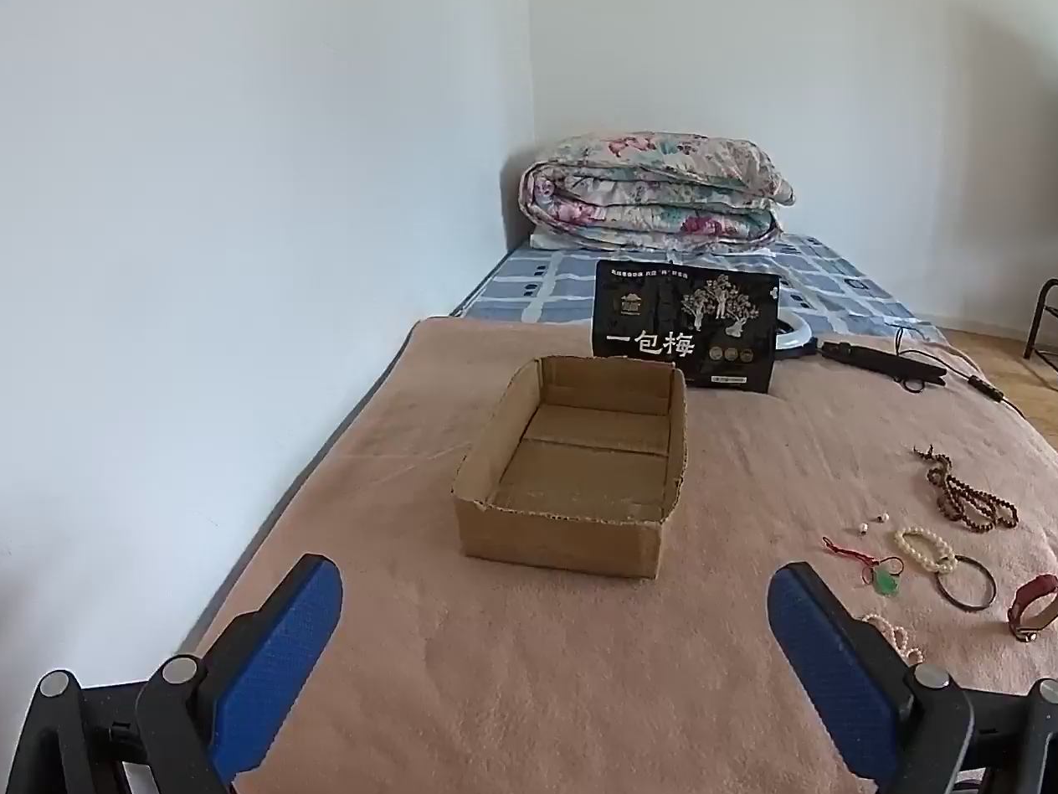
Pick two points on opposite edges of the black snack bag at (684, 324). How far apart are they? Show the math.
Actual size ≈ 23.5 cm
Opposite edges: (592, 316), (776, 333)
Size in the image = √((776 - 592)² + (333 - 316)²) = 185 px
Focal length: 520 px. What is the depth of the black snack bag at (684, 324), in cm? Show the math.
Distance from the camera = focal length × actual size / size in the image = 520 × 23.5 / 185 = 66.1 cm
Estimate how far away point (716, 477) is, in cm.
48.2
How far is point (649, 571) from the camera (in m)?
0.37
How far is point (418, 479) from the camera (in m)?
0.50
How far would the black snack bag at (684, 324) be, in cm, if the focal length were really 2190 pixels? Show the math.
Distance from the camera = focal length × actual size / size in the image = 2190 × 23.5 / 185 = 278.2 cm
